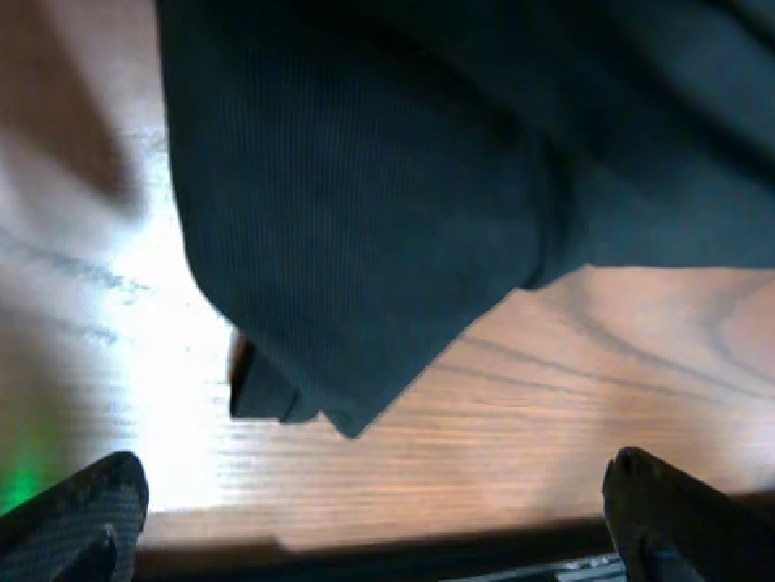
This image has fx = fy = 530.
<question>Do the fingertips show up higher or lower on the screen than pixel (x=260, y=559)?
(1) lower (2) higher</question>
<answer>2</answer>
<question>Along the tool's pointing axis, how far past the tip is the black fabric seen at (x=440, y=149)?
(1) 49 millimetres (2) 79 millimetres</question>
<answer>1</answer>
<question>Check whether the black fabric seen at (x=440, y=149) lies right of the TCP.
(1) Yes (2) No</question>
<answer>1</answer>
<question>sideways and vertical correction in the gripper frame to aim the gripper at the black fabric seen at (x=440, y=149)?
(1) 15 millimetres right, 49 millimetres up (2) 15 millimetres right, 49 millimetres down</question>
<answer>1</answer>
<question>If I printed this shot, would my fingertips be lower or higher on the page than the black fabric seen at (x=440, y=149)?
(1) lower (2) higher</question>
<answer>1</answer>
